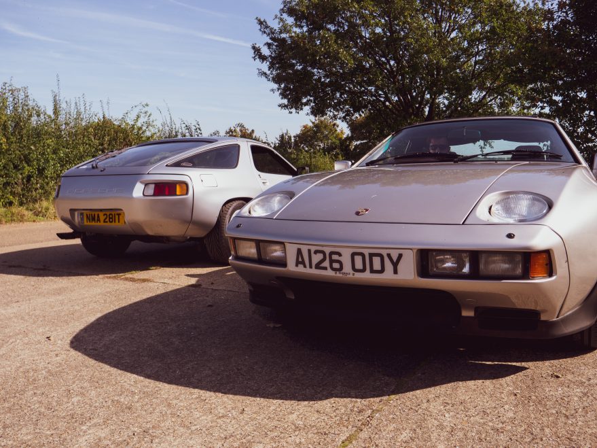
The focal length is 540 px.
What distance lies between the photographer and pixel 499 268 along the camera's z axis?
6.39 feet

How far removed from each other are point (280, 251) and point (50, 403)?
107 cm

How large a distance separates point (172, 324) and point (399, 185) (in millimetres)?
1470

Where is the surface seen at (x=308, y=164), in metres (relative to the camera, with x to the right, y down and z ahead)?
(0.31, -1.79, 16.19)

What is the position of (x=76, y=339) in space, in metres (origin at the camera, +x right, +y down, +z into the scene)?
(-1.14, 0.59, 2.75)

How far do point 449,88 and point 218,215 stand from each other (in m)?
14.4

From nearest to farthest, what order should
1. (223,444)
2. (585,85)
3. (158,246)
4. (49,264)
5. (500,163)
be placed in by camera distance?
(223,444) < (500,163) < (49,264) < (158,246) < (585,85)

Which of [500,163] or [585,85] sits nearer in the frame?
[500,163]

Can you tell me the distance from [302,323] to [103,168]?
270cm

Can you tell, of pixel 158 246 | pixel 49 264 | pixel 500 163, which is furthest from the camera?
pixel 158 246

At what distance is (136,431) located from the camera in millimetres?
1797

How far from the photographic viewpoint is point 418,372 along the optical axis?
2.25m

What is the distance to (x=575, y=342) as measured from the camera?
2.43 meters

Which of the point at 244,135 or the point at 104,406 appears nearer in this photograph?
the point at 104,406

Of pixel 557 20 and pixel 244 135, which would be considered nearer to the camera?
pixel 557 20

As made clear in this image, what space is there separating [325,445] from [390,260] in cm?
73

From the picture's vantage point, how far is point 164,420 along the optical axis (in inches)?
73.5

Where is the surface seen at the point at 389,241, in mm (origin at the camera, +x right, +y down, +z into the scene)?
(354, 69, 2080)

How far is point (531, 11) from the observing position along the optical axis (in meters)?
17.4

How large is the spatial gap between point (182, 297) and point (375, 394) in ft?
6.31

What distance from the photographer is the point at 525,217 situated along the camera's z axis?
2047 millimetres

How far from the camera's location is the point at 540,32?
11.0 m

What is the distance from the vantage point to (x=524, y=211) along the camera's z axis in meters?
2.08
